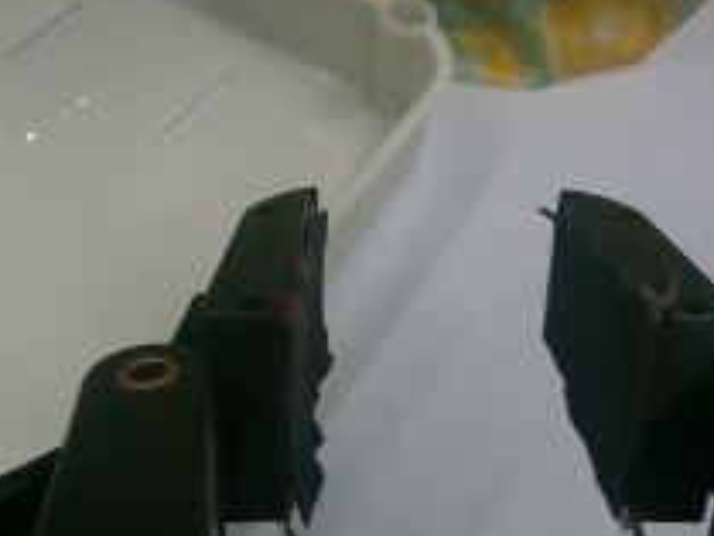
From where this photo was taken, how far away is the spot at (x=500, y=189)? I'd say 0.228 m.
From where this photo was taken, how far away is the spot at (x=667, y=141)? I'd say 0.242 m.
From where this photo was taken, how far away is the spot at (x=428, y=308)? I'd say 0.206 m.
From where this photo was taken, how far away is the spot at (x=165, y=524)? I'd say 0.057 m.
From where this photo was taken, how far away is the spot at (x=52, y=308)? I'd say 0.197 m.
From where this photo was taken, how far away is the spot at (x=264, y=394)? I'd say 0.077 m.
